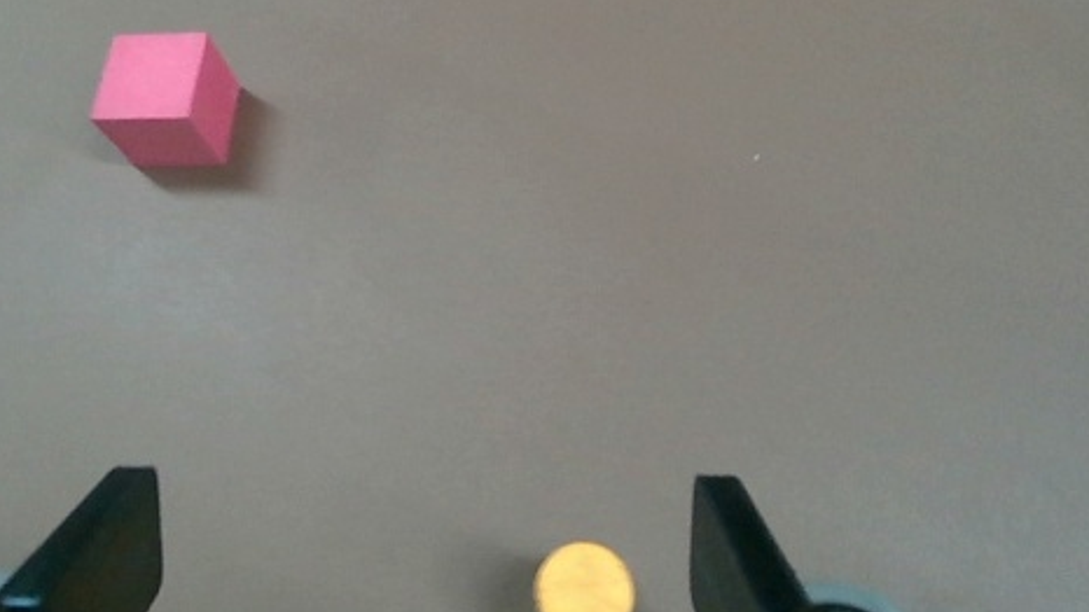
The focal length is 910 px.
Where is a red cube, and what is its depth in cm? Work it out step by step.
Position in the image: (167, 101)
Edge pixels: (94, 100), (239, 100)
Apparent size = 239 − 94 = 145 px
Physical size ≈ 8.4 cm
Depth = focal length × physical size ÷ apparent size = 910 × 8.4 ÷ 145 = 52.7 cm
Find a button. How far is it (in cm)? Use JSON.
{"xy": [583, 596], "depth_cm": 35.9}
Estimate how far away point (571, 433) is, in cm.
46.1
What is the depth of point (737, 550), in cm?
12.4
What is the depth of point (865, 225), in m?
0.49
